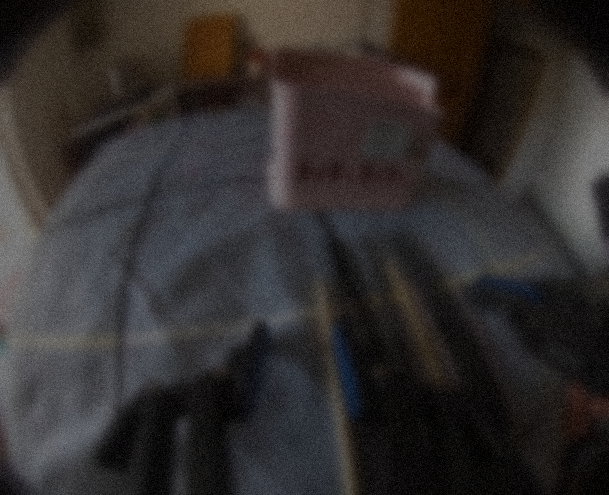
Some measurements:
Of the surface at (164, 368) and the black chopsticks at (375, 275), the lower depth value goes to the surface at (164, 368).
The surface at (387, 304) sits 5.8 inches from the camera.
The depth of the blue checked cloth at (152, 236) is 6.7 inches.
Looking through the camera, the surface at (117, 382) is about 3.9 inches away.
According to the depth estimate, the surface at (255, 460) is 3.4 inches from the camera.
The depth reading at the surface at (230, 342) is 4.9 inches.
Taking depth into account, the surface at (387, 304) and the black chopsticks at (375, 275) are 0.9 inches apart.
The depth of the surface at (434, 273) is 6.6 inches.
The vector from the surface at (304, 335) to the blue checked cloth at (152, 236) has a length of 5.9 inches.
